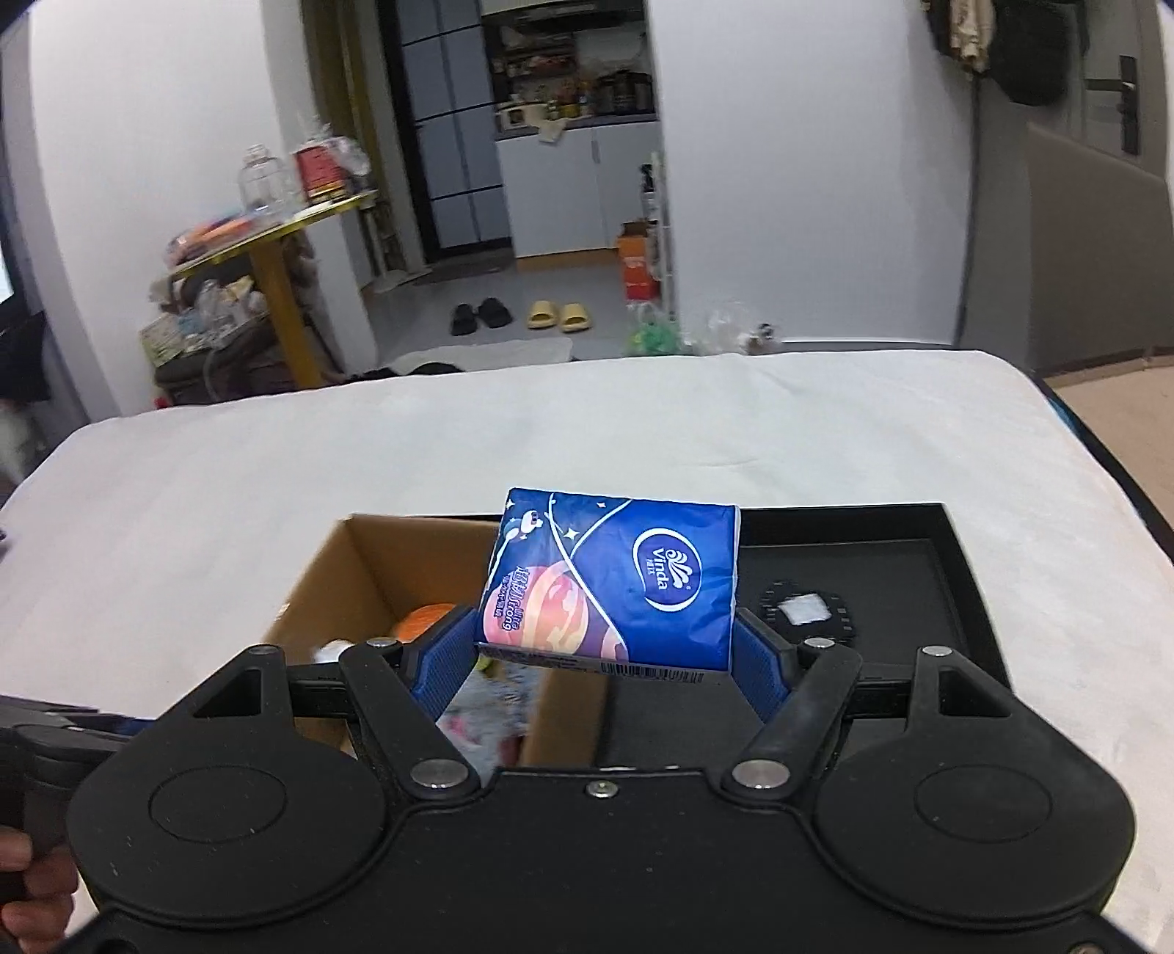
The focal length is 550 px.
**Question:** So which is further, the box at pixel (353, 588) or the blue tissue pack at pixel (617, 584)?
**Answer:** The box.

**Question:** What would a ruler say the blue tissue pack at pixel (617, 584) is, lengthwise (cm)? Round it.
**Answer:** 6 cm.

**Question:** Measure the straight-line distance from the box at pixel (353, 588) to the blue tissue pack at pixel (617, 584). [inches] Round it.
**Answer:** 9 in.

